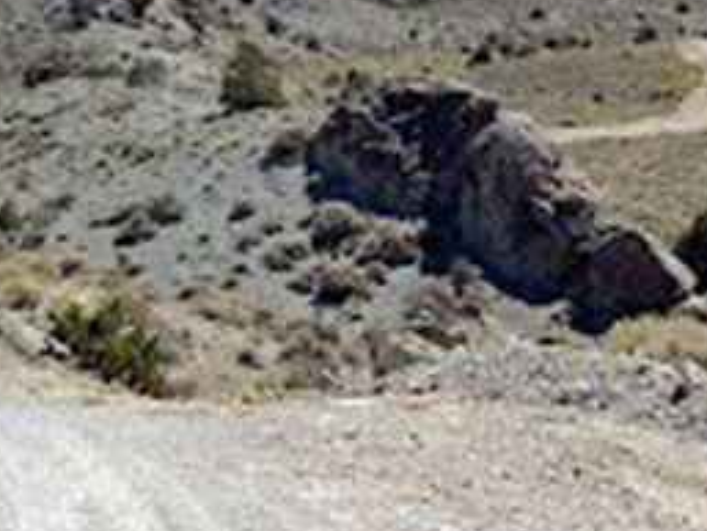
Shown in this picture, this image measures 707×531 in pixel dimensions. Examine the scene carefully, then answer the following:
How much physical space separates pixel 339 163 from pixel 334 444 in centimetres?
3118

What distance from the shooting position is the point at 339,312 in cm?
3678

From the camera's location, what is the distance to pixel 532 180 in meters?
38.9

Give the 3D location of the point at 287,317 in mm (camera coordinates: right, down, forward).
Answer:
(-1333, 1071, 34680)

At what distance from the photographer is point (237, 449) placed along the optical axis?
553 inches

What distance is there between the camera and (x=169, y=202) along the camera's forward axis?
45385 millimetres

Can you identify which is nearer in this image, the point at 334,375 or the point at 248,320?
the point at 334,375

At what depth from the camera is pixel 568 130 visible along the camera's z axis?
6824cm

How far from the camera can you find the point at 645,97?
79.4 m

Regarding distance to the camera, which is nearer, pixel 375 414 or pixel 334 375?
pixel 375 414

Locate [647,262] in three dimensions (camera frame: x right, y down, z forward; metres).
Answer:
(6.41, -0.06, 36.46)

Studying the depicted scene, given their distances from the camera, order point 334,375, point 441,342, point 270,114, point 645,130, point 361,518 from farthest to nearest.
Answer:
point 645,130, point 270,114, point 441,342, point 334,375, point 361,518

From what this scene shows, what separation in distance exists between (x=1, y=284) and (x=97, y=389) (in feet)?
27.7

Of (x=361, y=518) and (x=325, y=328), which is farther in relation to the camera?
(x=325, y=328)

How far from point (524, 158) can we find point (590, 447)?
86.1 ft

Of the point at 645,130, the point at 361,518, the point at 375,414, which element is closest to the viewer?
the point at 361,518

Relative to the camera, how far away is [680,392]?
16.0 m

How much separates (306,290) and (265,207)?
6.41m

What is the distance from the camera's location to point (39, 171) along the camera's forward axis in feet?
168

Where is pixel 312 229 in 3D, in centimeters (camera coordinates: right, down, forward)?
(-100, -88, 4175)

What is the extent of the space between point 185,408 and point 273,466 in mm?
4234

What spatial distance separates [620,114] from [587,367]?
5834 centimetres

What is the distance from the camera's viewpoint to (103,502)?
12203 mm
